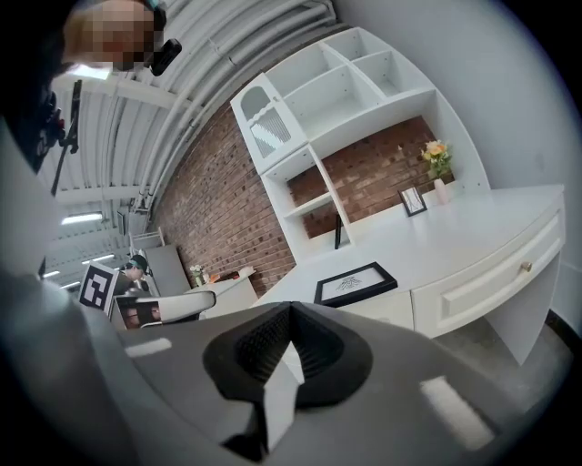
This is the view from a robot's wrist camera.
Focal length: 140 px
Prompt: When you look at this picture and think about how far things are from the camera, which would you say is nearer, the spot at pixel (214, 177) or the spot at pixel (255, 191)?
Response: I'd say the spot at pixel (255, 191).

Prompt: I'm trying to tell which is farther from the camera, the spot at pixel (337, 129) or the spot at pixel (281, 316).
Response: Farther: the spot at pixel (337, 129)

Prompt: Estimate how far from the lens the spot at pixel (179, 168) is.
Response: Estimated at 152.7 cm.

Prompt: I'm wondering how far the spot at pixel (337, 129) is from the spot at pixel (214, 177).
Response: My estimate is 123.3 cm.

